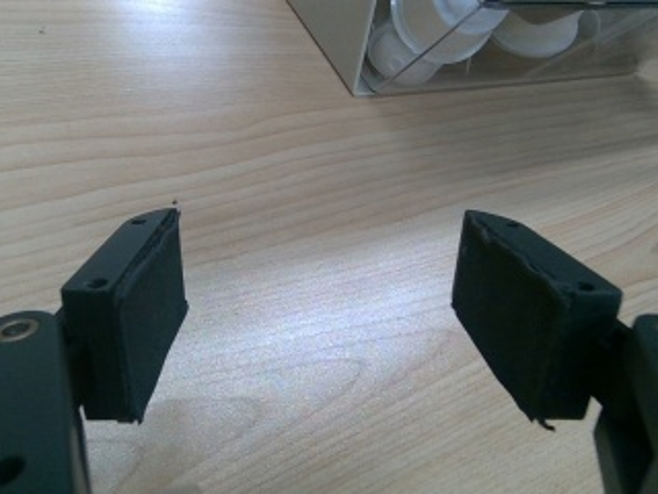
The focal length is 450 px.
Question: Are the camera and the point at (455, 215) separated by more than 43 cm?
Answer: No

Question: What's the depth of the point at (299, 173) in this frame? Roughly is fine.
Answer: Around 20 cm

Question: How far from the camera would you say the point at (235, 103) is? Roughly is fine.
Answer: Around 22 cm

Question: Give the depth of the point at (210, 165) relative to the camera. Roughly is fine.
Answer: Around 19 cm

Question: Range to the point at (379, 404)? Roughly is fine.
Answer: Around 15 cm

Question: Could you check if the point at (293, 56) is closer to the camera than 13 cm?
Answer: No

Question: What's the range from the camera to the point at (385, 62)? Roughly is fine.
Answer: Around 24 cm

